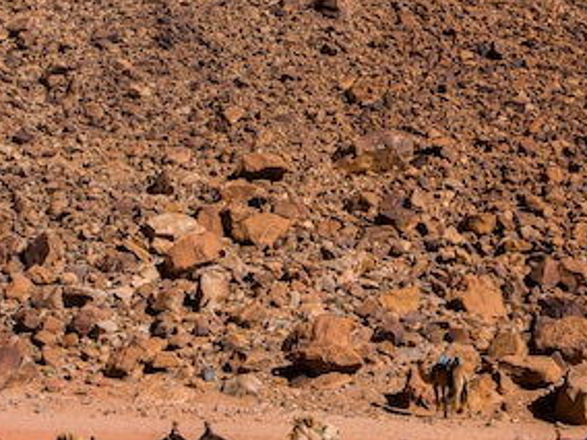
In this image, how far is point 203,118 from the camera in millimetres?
30471

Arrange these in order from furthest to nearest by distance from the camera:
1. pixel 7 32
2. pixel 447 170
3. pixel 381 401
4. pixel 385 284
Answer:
pixel 7 32 → pixel 447 170 → pixel 385 284 → pixel 381 401

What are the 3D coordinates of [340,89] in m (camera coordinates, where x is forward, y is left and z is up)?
(32.22, -1.31, 3.62)

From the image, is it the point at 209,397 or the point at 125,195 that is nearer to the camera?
the point at 209,397

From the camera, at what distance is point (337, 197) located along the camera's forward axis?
88.6 ft

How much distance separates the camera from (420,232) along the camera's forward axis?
25.7 m

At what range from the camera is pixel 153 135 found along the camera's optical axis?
97.1ft

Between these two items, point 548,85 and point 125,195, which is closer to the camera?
point 125,195

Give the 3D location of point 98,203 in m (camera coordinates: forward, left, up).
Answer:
(26.14, 4.33, 0.36)

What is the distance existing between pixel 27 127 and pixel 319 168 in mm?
7387

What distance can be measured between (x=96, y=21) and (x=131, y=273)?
529 inches

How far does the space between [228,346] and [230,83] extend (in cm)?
1269

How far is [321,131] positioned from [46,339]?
36.6 feet

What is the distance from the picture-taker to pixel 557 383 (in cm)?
1965

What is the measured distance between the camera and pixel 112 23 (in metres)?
34.6

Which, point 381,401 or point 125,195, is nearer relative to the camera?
point 381,401

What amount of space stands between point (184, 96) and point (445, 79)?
7.47 meters

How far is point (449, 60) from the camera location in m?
34.3

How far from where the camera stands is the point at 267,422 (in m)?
17.6

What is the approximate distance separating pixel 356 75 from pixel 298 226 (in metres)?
9.00

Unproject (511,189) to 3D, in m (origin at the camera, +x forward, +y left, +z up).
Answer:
(27.74, -5.30, 0.76)

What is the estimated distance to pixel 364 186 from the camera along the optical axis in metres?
27.4

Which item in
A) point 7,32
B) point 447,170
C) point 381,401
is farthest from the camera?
point 7,32
